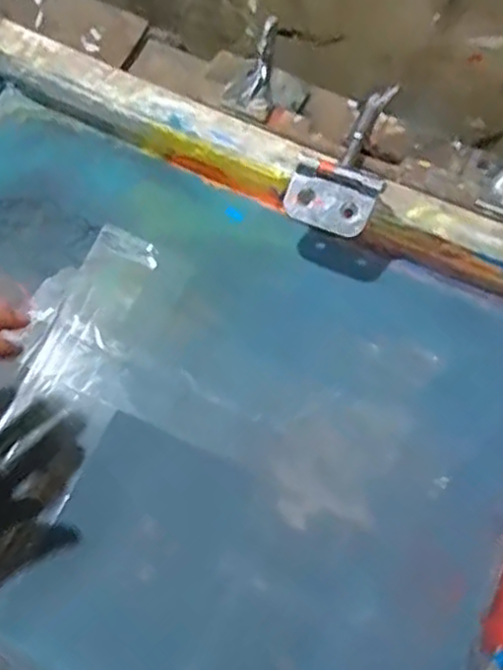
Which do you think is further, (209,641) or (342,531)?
(342,531)

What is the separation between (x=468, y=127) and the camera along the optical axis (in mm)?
645

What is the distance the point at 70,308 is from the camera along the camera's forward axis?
496mm

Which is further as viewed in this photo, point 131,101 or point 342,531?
point 131,101

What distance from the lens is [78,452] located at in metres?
0.449

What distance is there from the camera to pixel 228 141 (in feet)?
1.781

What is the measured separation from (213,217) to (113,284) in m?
0.096

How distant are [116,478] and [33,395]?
0.083 m

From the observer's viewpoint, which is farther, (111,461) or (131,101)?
(131,101)

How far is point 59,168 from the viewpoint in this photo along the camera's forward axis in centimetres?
54.6

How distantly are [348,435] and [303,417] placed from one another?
3.4 cm

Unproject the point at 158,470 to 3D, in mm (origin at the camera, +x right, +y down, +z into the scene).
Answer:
(-63, 93, 451)

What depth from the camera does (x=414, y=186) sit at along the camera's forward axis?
0.547 m

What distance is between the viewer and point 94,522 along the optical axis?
0.429 meters

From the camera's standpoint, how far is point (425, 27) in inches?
23.29

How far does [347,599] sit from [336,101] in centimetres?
40.0

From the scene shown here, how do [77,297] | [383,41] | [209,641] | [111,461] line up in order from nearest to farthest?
[209,641] < [111,461] < [77,297] < [383,41]

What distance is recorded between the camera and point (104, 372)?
1.580 feet

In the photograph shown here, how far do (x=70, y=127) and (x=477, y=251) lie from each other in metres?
0.321

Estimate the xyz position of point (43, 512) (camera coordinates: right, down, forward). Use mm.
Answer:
(-137, 117, 424)

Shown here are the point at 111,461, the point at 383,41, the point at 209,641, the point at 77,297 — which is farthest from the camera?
the point at 383,41

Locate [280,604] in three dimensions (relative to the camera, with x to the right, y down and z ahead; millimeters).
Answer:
(19, 174, 422)

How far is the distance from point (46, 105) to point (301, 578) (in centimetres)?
41.0
